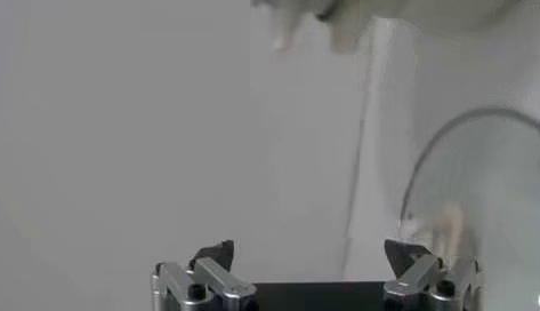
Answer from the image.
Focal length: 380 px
How far back from the lens is the surface at (51, 309)? A rough figure will do. 682 millimeters
Does the camera see the surface at (180, 87) from a shorter distance than the cover near (526, 242)? Write 1 for yes and 0 for no. 0
Depth of the surface at (210, 125) from the viewer? A rough figure will do. 656 millimeters
